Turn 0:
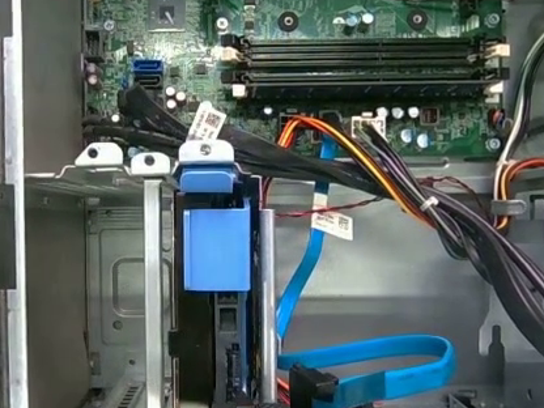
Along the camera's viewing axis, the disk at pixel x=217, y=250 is 16.5 centimeters out.
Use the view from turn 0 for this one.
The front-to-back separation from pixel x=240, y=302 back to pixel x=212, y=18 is 13.9 centimeters.
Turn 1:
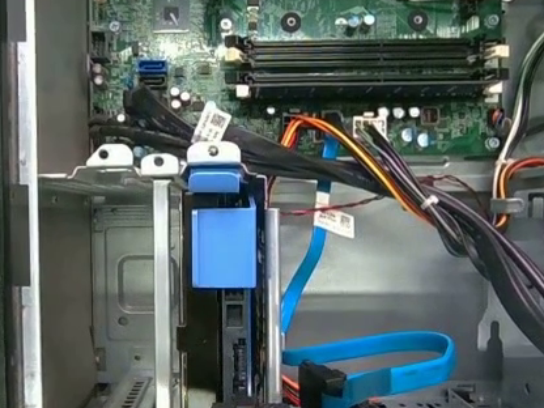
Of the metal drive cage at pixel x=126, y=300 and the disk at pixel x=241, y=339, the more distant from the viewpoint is the metal drive cage.
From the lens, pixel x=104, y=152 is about 16.8 centimeters away.
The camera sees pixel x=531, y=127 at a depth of 33.5 centimeters.
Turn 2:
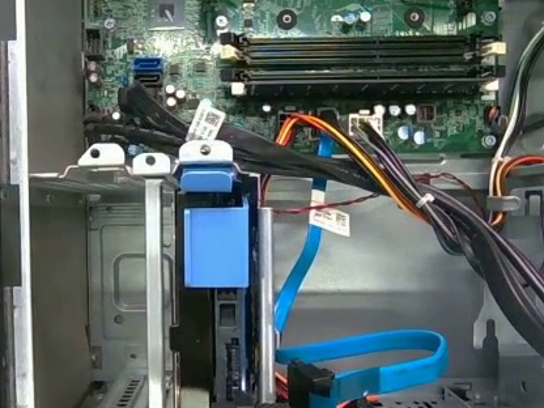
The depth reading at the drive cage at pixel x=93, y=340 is 31.0 centimeters.
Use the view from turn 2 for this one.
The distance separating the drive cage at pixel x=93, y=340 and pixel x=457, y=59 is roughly 27.4 centimeters.
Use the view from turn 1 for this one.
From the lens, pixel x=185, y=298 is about 17.3 centimeters away.
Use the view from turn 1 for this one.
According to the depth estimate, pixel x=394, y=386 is 19.0 centimeters from the camera.
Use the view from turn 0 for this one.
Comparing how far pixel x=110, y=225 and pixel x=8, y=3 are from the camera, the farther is pixel x=110, y=225.
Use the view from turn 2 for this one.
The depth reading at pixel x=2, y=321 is 15.0 centimeters.
